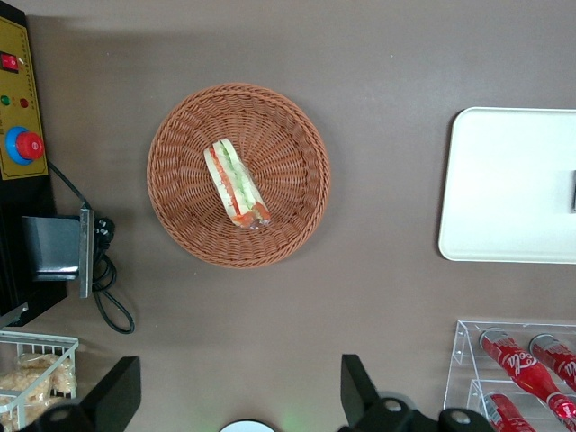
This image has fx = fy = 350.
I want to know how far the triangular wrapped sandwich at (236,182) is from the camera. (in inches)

20.1 in

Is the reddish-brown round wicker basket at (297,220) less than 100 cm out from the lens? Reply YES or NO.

YES

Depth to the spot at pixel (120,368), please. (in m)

0.126 m

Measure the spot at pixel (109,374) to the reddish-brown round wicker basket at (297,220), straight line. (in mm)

481 mm

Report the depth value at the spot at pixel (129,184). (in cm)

61.5 cm

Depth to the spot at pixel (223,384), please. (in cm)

70.5 cm

